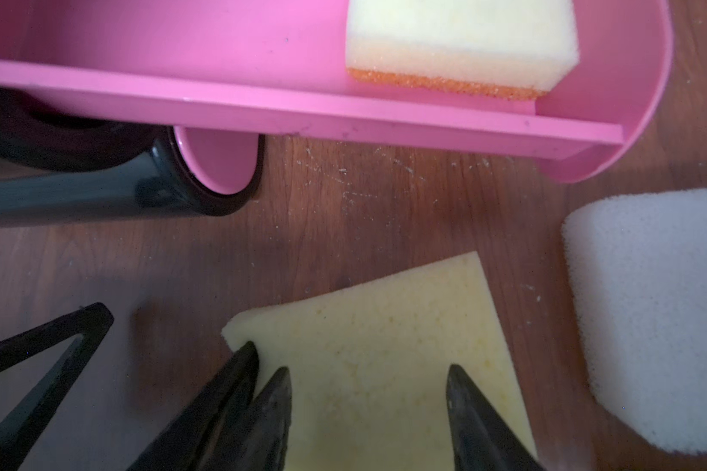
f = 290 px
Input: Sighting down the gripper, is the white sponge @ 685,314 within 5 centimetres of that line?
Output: no
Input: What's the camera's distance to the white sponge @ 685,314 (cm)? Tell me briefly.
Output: 8.9 centimetres.
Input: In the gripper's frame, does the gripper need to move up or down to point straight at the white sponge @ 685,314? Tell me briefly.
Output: Move the gripper up.
